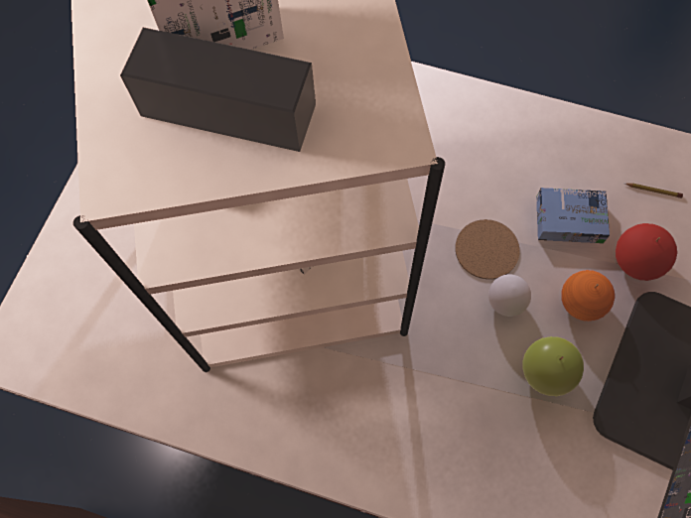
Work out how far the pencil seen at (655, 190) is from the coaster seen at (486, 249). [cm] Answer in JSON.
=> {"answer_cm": 27.2}
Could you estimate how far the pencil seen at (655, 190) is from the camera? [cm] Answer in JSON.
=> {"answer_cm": 101.2}
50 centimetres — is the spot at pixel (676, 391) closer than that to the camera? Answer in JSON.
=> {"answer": false}
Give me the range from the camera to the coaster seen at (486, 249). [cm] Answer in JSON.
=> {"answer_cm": 98.3}
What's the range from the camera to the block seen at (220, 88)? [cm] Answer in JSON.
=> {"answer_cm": 49.4}
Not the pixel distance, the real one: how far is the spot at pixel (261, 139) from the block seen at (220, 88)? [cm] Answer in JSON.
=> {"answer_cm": 5.3}
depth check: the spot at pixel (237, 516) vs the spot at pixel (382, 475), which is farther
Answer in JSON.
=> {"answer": "spot at pixel (237, 516)"}
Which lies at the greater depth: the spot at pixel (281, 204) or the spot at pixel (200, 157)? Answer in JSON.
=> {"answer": "spot at pixel (281, 204)"}
